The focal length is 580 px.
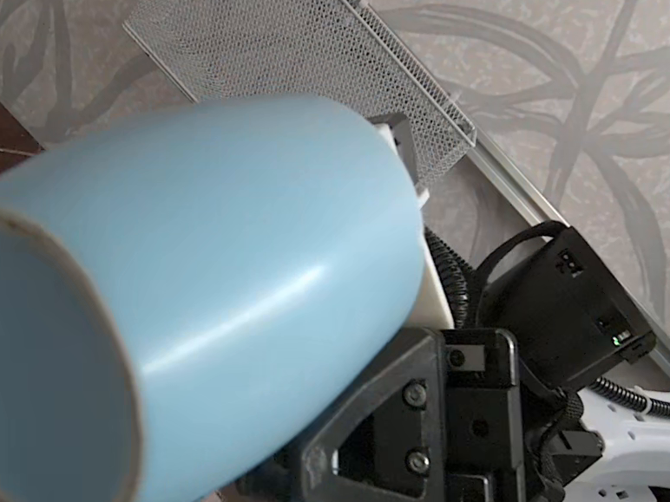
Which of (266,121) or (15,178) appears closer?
(15,178)

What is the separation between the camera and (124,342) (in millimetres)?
82

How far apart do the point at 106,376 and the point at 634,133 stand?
68.9 cm

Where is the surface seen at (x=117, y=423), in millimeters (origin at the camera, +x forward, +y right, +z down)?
(84, -33, 24)

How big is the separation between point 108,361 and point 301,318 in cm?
4.0

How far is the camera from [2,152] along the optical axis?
0.630 metres

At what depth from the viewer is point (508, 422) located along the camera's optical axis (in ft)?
0.696

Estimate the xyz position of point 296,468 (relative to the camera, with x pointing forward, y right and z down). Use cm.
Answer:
(15.4, -1.1, 5.4)

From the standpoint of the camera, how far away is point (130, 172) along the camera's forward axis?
0.098 metres

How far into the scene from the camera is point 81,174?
9.5cm

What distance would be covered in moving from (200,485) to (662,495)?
490mm

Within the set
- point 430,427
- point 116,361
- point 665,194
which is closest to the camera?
point 116,361

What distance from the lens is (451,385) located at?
0.225 meters

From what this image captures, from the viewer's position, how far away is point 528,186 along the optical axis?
678mm

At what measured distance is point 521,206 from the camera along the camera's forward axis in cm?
68.1

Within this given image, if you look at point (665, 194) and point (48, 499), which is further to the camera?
point (665, 194)

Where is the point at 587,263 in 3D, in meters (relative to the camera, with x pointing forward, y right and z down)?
(0.274, 0.110, 0.006)

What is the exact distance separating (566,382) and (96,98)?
67.6 cm

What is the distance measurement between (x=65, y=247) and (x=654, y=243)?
0.724 m

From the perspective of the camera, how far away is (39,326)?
0.280 ft

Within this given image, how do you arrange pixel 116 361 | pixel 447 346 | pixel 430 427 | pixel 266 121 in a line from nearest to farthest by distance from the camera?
pixel 116 361, pixel 266 121, pixel 430 427, pixel 447 346

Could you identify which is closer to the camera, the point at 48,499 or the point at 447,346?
the point at 48,499
